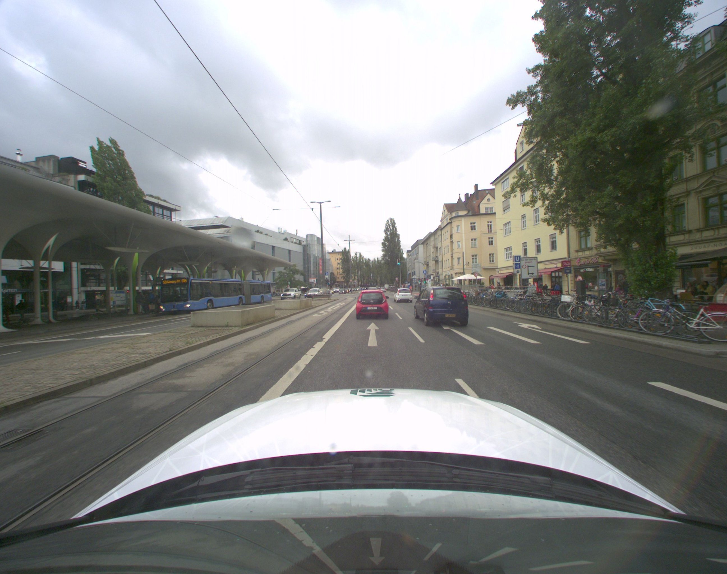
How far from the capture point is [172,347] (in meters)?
6.76

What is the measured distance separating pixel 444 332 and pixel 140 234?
24.4 metres

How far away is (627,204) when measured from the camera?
43.6 ft

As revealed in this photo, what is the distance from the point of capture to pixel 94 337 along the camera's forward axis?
10289 mm

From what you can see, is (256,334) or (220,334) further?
(256,334)

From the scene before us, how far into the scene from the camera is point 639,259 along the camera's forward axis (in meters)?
12.9

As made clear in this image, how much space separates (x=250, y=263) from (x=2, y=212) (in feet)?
112

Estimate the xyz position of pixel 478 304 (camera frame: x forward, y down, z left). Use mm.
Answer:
(20547, 1447, -8306)

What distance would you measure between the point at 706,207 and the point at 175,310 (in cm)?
3696

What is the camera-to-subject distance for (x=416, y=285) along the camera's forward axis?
70.4 meters

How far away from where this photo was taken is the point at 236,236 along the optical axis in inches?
3121

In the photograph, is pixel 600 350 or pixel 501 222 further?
pixel 501 222

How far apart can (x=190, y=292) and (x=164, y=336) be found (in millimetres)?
16177

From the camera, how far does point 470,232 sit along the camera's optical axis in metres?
63.5

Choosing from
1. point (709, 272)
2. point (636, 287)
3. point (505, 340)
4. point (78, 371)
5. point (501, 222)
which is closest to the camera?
point (78, 371)

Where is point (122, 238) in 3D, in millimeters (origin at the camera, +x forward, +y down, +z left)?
(21647, -3708, 19554)

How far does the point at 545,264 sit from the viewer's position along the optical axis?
31.9 metres

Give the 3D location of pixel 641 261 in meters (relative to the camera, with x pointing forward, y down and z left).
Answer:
(13.09, -1.13, -13.16)

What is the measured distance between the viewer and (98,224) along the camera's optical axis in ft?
62.1

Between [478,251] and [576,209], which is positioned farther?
[478,251]

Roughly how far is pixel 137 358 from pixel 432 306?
8.59 meters

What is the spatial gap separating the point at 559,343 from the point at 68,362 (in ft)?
37.6

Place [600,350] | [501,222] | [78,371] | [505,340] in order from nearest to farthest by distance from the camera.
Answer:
[78,371] < [600,350] < [505,340] < [501,222]
